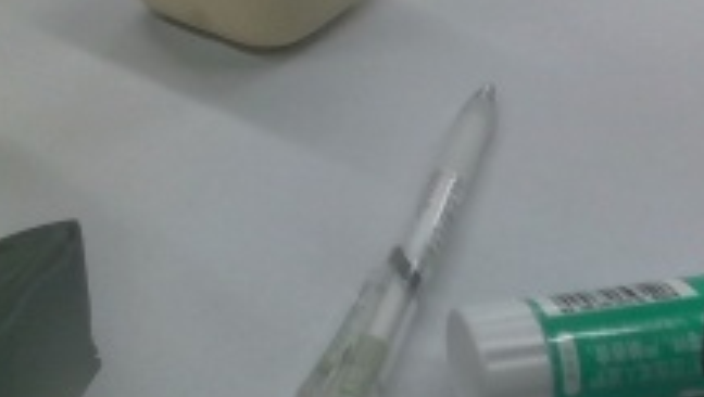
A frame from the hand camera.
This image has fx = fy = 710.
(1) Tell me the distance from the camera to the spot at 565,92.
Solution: The depth is 9.4 inches.
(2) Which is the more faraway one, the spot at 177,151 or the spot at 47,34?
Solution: The spot at 47,34 is more distant.
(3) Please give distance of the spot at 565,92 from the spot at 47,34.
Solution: Looks like 7.5 inches.
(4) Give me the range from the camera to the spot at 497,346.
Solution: The camera is 5.4 inches from the spot at 497,346.
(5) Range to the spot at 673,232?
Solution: 7.6 inches, roughly.
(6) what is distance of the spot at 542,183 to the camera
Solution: 8.1 inches from the camera.
